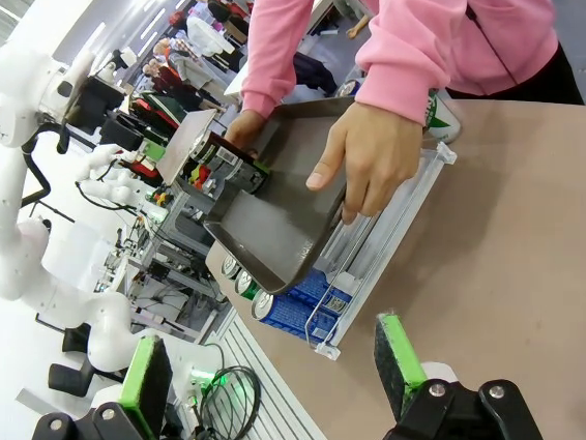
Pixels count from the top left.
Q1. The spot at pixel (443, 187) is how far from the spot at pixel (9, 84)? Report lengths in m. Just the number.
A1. 0.692

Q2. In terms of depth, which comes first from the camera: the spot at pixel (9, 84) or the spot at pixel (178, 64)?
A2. spot at pixel (9, 84)

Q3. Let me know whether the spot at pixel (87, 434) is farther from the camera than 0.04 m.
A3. Yes

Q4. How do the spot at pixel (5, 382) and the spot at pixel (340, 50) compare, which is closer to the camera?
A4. spot at pixel (5, 382)

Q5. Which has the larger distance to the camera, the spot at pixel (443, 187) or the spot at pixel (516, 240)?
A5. spot at pixel (443, 187)

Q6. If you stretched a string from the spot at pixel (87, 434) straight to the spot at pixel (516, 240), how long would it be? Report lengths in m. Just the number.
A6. 0.475

